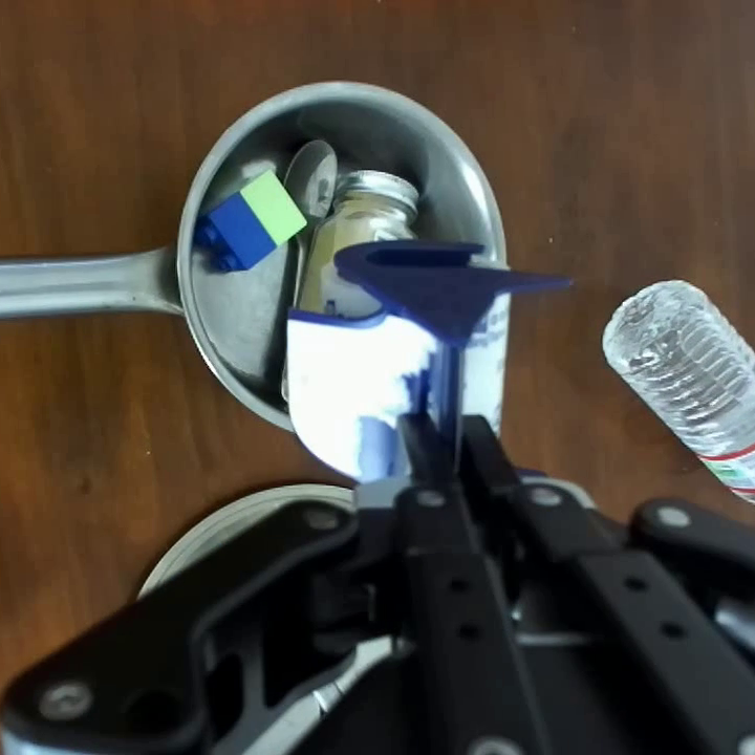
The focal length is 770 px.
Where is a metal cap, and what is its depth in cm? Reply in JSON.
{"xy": [372, 181], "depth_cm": 36.8}
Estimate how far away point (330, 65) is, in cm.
40.6
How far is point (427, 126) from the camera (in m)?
0.338
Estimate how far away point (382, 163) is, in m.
0.376
